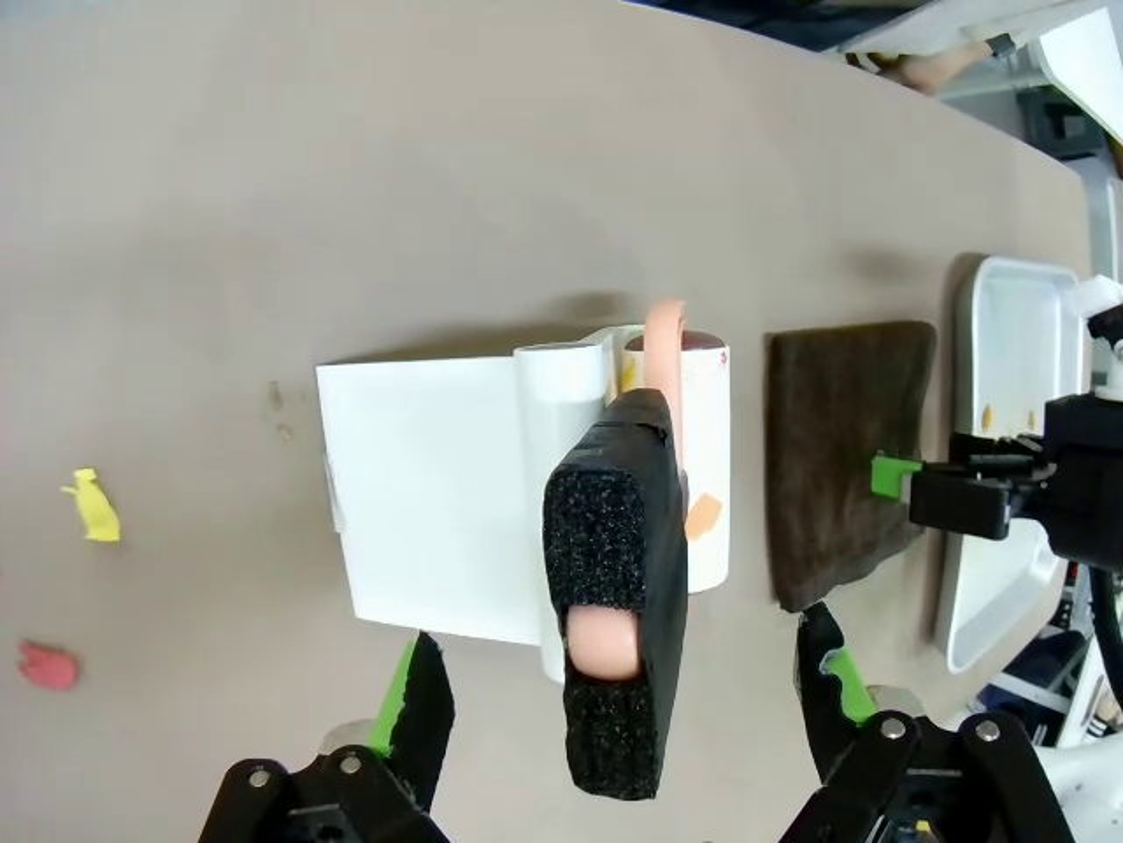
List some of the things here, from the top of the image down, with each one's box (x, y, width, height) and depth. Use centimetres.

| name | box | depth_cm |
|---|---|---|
| white tray | [937, 256, 147, 417] | 49.7 |
| brown cloth | [767, 321, 168, 290] | 35.1 |
| black eraser | [544, 390, 144, 411] | 11.9 |
| yellow toy figurine | [61, 467, 60, 76] | 19.4 |

